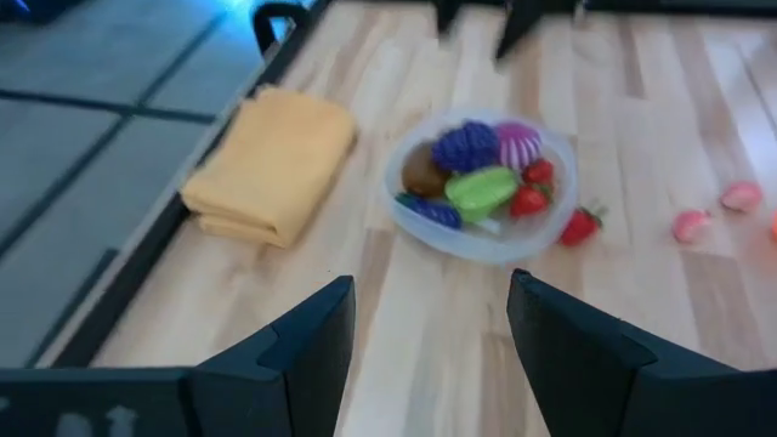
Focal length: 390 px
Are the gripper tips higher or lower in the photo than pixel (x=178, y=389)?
Higher.

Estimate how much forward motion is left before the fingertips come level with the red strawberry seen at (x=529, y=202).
25.8 centimetres.

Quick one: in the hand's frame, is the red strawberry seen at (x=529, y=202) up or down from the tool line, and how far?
Down 5.3 centimetres.

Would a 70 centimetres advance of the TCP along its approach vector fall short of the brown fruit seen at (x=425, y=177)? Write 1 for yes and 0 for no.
0

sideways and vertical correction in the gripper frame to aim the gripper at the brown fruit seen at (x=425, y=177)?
Right 2.0 centimetres / down 3.3 centimetres.

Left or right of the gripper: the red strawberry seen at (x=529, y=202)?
Right.

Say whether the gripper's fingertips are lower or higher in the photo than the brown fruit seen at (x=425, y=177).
Lower.

